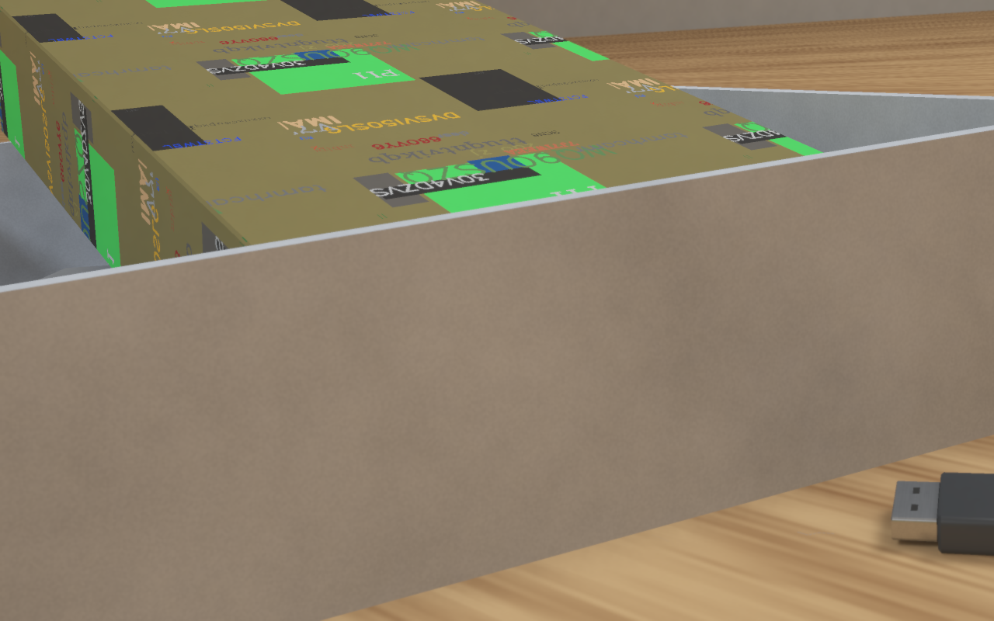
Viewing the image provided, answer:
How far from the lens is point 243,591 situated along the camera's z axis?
25.3 cm

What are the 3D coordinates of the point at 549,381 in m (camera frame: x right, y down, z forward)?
(0.011, 0.015, 0.272)

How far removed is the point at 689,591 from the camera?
25.7cm

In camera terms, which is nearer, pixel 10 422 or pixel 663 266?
pixel 10 422

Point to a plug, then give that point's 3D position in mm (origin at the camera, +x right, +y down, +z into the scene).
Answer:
(947, 512), at (90, 40, 262)

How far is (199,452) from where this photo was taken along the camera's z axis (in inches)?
9.62

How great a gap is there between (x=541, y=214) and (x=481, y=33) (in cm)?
26.0

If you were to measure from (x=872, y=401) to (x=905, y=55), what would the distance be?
1.475 metres

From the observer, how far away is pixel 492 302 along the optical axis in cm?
26.3

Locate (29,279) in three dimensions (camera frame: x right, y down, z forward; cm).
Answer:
(-21.4, -1.4, 60.3)

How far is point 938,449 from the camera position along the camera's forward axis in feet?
1.044

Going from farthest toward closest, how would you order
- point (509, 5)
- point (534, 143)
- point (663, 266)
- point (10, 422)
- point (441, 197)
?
point (509, 5) → point (534, 143) → point (441, 197) → point (663, 266) → point (10, 422)

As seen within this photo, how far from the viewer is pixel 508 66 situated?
46.9cm

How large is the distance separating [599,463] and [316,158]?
0.451ft

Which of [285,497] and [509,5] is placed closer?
[285,497]

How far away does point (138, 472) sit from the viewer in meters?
0.240

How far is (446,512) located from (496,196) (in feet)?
0.365

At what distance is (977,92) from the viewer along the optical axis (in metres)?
1.136
